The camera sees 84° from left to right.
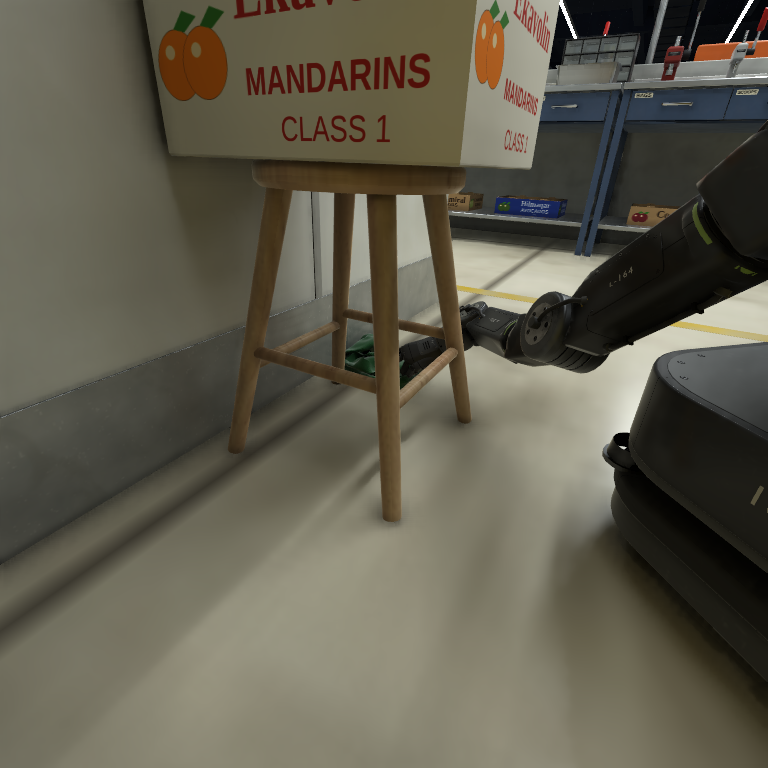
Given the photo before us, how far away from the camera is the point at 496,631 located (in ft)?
1.53

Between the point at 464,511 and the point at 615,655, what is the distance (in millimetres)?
239

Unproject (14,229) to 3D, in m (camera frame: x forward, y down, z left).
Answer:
(0.453, -0.164, 0.392)

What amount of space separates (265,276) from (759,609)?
2.170ft

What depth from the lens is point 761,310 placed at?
1.64 meters

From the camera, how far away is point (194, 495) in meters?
0.64

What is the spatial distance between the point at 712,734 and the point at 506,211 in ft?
9.36

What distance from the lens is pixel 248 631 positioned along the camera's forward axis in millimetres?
456

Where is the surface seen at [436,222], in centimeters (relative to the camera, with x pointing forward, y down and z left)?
(64.3, -24.4, -7.9)

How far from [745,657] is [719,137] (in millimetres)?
3249

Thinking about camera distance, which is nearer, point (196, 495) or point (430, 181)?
point (430, 181)

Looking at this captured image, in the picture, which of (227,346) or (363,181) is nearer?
(363,181)

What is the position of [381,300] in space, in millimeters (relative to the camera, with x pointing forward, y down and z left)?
(525, -103, 3)

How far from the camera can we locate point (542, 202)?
8.765ft

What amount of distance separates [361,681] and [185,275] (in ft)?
1.90

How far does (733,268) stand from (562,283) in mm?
1680

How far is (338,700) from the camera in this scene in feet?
1.31

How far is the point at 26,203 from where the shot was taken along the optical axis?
456mm

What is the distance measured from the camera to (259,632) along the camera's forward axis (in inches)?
17.92

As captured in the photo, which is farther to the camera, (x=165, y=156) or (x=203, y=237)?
(x=203, y=237)

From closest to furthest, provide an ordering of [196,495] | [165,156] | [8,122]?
[8,122]
[165,156]
[196,495]

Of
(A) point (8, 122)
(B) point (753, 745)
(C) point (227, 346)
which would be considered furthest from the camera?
(C) point (227, 346)

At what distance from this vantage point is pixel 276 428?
80.3 centimetres
